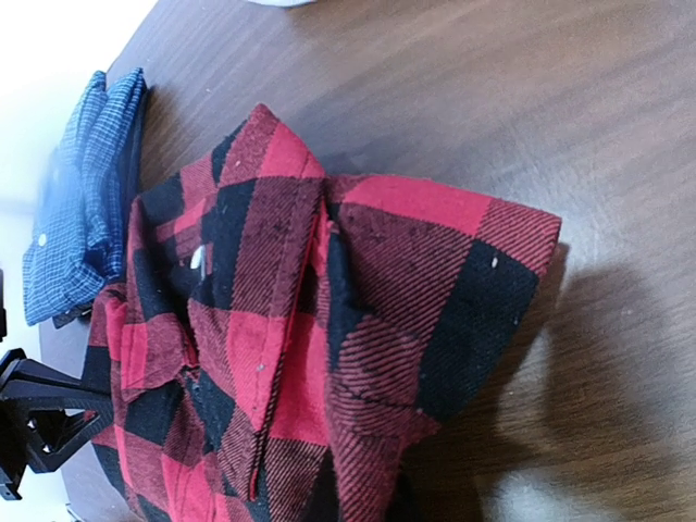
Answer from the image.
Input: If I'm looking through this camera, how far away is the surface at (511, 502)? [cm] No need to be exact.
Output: It's roughly 10 centimetres from the lens.
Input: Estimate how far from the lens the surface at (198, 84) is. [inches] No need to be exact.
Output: Around 10 inches.
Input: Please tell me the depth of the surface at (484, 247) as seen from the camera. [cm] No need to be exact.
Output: It's about 9 centimetres away.
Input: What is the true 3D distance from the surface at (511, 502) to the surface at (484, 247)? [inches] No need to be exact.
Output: approx 4 inches
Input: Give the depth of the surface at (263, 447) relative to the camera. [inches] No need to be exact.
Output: About 4 inches from the camera.
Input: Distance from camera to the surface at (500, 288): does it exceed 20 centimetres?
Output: no
